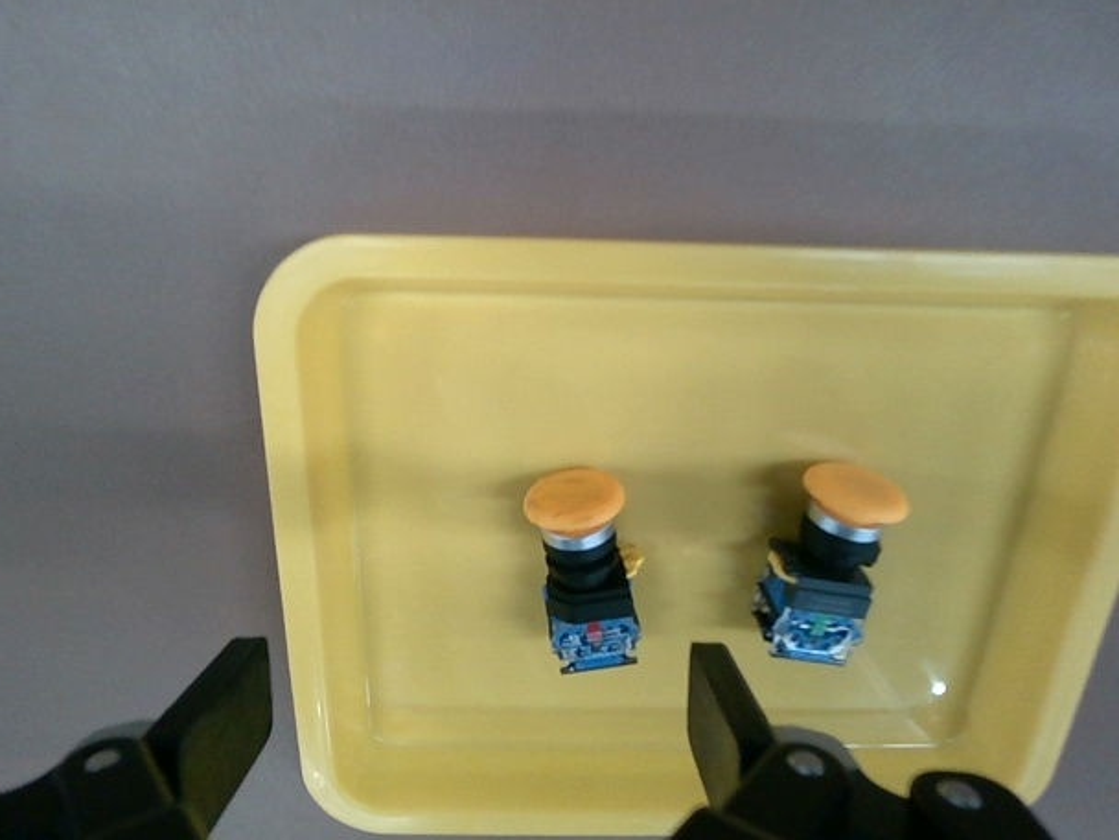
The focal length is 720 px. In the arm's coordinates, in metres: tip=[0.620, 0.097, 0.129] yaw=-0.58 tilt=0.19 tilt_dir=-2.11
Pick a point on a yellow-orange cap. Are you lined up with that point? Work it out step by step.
Yellow-orange cap: at (569, 503)
Where the gripper would land: (501, 449)
Gap right in the image ≈ 0.026 m
Gap up in the image ≈ -0.014 m
Image right, in the arm's axes = (cos(yaw), sin(yaw)) = (cos(-0.58), sin(-0.58)) = (0.836, -0.548)
Image up, in the arm's axes = (-sin(yaw), cos(yaw)) = (0.548, 0.836)
Move = gap right × image right + gap up × image up = 0.026 × (0.836, -0.548) + (-0.014) × (0.548, 0.836) = (0.014, -0.026) m
Goal = tip + move = (0.620, 0.097) + (0.014, -0.026) = (0.634, 0.071) m
Distance to move = √(0.014² + (-0.026)²) = 0.030 m
Lined up (within 0.02 m)? 0.030 ≥ 0.02, so no
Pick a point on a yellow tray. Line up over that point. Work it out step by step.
Yellow tray: at (438, 371)
Where the gripper would land: (501, 449)
Gap right in the image ≈ -0.024 m
Gap up in the image ≈ 0.033 m
Image right, in the arm's axes = (cos(yaw), sin(yaw)) = (cos(-0.58), sin(-0.58)) = (0.836, -0.548)
Image up, in the arm's axes = (-sin(yaw), cos(yaw)) = (0.548, 0.836)
Move = gap right × image right + gap up × image up = -0.024 × (0.836, -0.548) + 0.033 × (0.548, 0.836) = (-0.002, 0.041) m
Goal = tip + move = (0.620, 0.097) + (-0.002, 0.041) = (0.618, 0.138) m
Distance to move = √((-0.002)² + 0.041²) = 0.041 m
Lined up already (within 0.02 m)? 0.041 ≥ 0.02, so no
